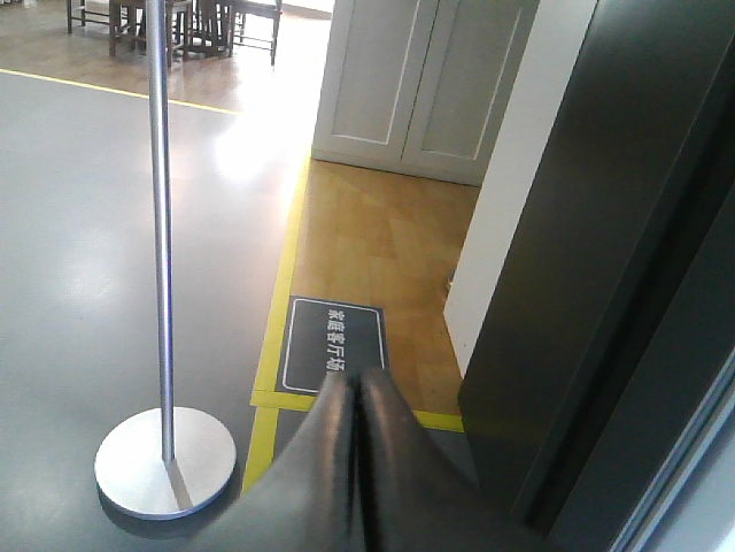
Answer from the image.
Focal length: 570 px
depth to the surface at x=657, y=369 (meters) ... 0.34
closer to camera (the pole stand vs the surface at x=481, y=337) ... pole stand
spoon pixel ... not in the image
